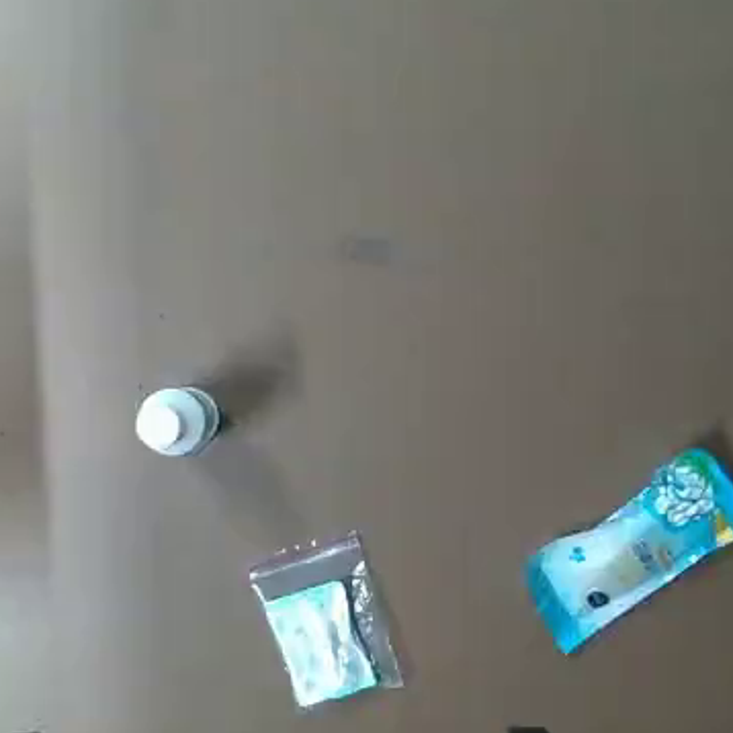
To swap the blue pouch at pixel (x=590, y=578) and the small white bottle at pixel (x=175, y=416), which way should someone at the camera slide the small white bottle at pixel (x=175, y=416), left or right? Format: JSON
Answer: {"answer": "right"}
Turned a quarter turn counterclockwise, would the blue pouch sit above the small white bottle at pixel (x=175, y=416) in the picture? Format: JSON
Answer: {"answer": "yes"}
